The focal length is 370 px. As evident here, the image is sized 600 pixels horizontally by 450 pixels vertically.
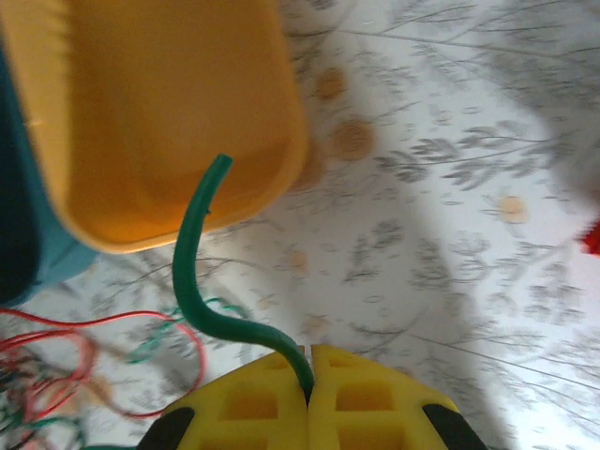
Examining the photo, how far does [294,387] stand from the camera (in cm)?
7.0

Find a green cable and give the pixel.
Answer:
(191, 267)

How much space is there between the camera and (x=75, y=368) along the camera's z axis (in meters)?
0.315

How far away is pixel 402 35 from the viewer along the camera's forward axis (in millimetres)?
224

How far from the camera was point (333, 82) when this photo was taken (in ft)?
0.778

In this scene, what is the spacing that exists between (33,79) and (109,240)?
11.1cm

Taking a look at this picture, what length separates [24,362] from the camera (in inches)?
12.93

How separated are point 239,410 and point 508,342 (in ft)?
0.694

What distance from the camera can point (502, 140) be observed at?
0.216 meters

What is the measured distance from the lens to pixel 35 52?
22.7 cm

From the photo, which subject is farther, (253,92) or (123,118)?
(123,118)

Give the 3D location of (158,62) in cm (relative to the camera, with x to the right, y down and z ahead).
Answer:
(-10.4, -11.7, 26.2)

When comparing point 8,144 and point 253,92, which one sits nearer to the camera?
point 253,92

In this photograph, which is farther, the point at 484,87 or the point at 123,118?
the point at 123,118

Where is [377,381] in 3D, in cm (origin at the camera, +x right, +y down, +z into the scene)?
(1.5, 3.1, 7.1)

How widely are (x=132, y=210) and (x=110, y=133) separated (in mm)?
60

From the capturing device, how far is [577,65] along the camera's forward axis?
0.203m

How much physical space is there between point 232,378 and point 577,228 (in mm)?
223
